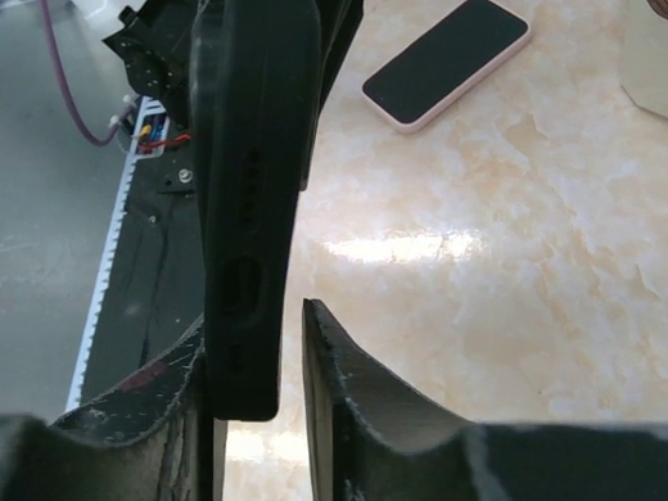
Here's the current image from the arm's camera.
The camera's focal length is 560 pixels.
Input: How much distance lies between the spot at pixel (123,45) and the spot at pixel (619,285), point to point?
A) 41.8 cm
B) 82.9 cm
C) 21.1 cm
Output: A
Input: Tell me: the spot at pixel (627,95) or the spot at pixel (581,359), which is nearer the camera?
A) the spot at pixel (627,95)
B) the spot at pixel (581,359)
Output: B
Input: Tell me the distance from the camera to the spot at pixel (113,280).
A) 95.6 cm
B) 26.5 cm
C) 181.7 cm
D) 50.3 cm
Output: D
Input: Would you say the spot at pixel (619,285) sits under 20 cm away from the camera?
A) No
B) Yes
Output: A
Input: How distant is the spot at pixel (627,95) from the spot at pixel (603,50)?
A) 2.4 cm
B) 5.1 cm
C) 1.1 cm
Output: B
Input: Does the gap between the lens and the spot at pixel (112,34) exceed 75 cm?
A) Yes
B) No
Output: B
